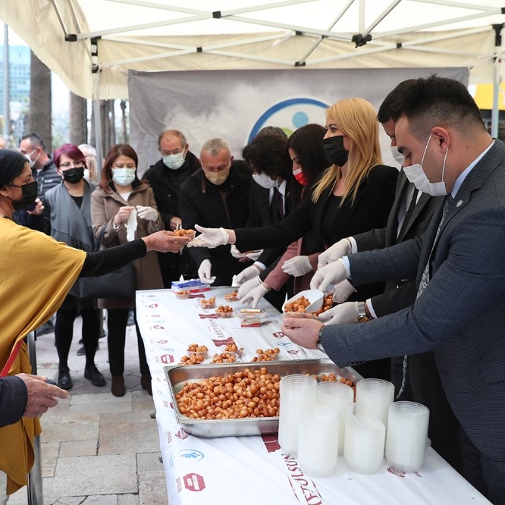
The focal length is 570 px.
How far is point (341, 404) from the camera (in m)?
1.592
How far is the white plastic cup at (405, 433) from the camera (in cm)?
150.5
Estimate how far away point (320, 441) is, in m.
1.474
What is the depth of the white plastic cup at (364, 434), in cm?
149.1
